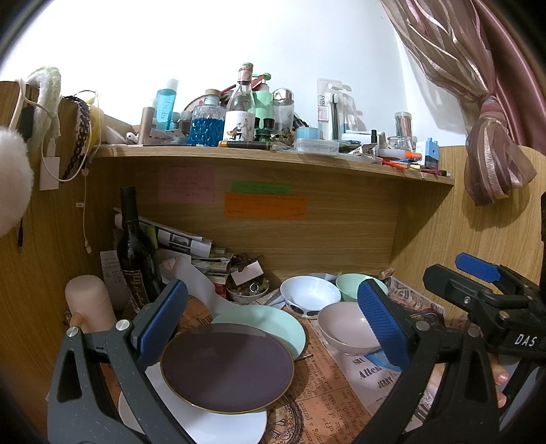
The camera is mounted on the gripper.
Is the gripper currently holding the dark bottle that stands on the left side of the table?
No, it is not.

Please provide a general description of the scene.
The photograph shows a cluttered surface with plates, bowls and a dark bottle in front of a wooden panel. Above it, a wooden shelf holds assorted bottles and containers, and a draped curtain hangs at the upper right. Black gripper parts with blue pads extend into the foreground.

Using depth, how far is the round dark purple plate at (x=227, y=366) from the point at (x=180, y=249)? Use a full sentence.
The distance separating the round dark purple plate at (x=227, y=366) and the point at (x=180, y=249) is roughly 0.241 m.

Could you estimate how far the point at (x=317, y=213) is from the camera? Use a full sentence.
The point at (x=317, y=213) lies at roughly 0.554 m from the camera.

